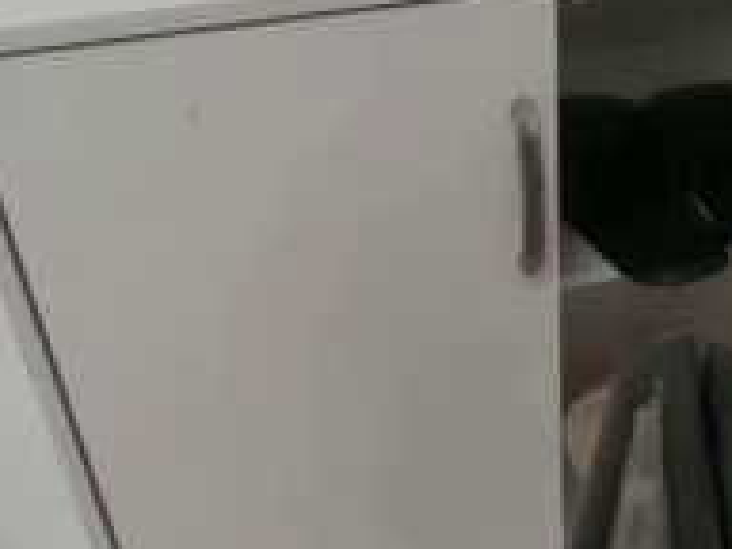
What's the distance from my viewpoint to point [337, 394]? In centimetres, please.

62.9 cm.

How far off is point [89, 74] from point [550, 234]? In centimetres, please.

21.8 cm.

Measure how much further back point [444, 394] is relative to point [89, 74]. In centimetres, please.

12.7 cm.

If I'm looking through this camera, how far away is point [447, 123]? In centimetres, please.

56.4 cm.

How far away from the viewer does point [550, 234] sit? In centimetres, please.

60.7 cm.

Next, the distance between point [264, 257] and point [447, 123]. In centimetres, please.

10.0 cm.

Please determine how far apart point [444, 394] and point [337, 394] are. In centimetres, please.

5.6 cm.

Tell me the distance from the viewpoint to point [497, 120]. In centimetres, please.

56.8 cm.

